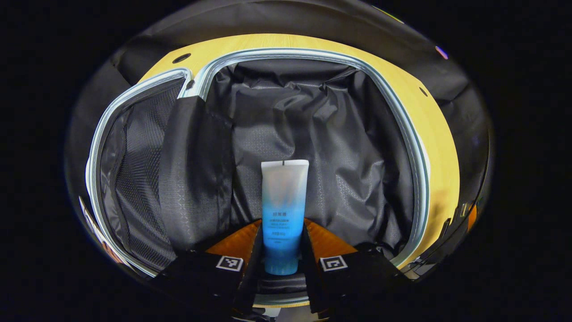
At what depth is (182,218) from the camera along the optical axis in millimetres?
75

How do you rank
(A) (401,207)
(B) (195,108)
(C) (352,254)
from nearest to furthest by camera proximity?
1. (C) (352,254)
2. (B) (195,108)
3. (A) (401,207)

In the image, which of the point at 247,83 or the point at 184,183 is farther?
the point at 247,83

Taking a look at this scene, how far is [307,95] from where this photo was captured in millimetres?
176

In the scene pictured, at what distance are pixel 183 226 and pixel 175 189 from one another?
1.20 inches

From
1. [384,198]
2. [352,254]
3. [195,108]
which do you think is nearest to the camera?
[352,254]

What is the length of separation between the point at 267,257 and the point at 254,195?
0.241 feet

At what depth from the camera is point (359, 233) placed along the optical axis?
0.146 metres

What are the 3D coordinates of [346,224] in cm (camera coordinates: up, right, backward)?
(-8.3, 7.3, -14.8)

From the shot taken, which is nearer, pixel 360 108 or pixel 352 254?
pixel 352 254

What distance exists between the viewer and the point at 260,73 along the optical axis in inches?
5.85

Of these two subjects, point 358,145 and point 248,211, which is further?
point 358,145

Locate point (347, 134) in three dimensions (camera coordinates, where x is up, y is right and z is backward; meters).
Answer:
(0.044, 0.082, -0.174)

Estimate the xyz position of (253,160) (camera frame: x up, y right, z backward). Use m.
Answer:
(0.005, -0.035, -0.151)

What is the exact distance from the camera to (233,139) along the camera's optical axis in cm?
15.4

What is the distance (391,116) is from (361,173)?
9.6 cm

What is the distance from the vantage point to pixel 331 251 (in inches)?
3.14

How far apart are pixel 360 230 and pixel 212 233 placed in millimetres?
169

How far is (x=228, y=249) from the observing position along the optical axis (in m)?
0.079

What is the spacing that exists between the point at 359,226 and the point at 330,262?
114 millimetres

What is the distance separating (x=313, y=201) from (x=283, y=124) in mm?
104

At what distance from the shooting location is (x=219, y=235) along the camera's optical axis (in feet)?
0.343

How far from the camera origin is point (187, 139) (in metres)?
0.087
